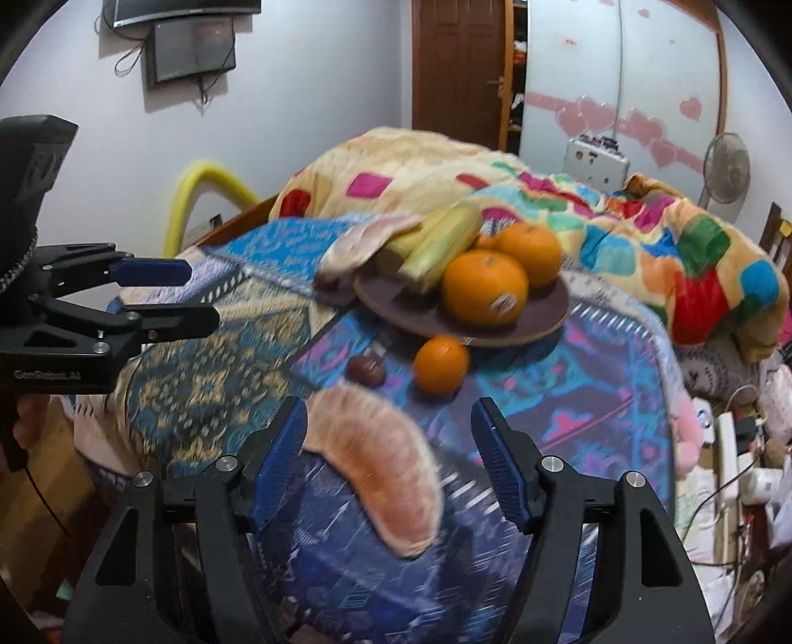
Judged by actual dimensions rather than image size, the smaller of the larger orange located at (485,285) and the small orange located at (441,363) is the small orange.
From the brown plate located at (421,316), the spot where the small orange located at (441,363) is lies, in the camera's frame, 4 mm right, 28 mm down and 60 mm back.
